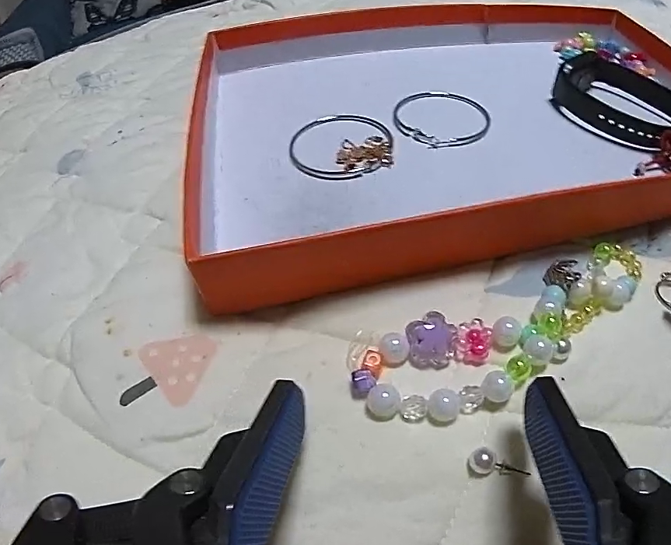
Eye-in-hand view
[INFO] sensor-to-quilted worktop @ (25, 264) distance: 7.8 inches
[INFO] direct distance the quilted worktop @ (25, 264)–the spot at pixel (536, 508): 9.2 inches
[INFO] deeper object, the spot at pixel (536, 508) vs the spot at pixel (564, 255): the spot at pixel (564, 255)
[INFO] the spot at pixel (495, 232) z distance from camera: 6.2 inches
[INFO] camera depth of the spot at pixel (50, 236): 8.2 inches
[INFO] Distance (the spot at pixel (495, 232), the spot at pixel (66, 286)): 7.0 inches
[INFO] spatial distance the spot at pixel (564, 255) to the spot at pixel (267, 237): 4.6 inches
